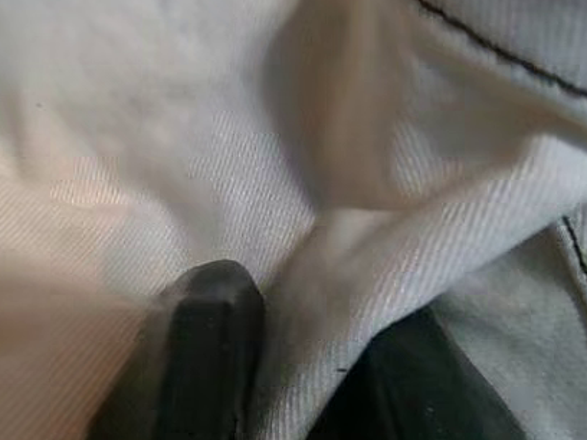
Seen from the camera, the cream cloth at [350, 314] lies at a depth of 6 centimetres.
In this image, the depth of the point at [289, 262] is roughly 10 centimetres.
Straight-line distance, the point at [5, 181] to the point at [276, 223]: 5 centimetres.
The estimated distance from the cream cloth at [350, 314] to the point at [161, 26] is 7 centimetres.
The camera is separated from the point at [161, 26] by 11 centimetres.
